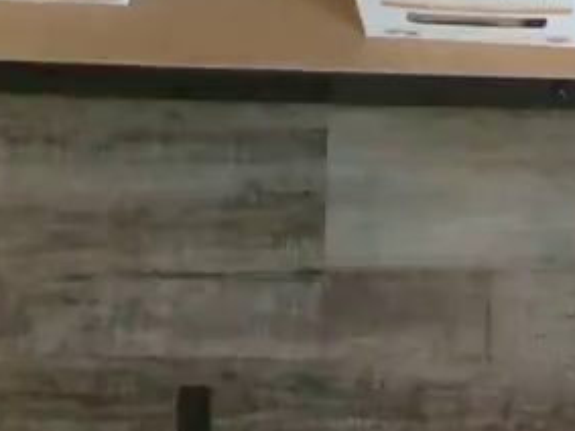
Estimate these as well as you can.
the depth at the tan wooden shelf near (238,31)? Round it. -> 67 centimeters
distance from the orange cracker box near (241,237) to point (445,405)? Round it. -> Not in this picture
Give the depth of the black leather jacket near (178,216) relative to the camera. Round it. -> Not in frame
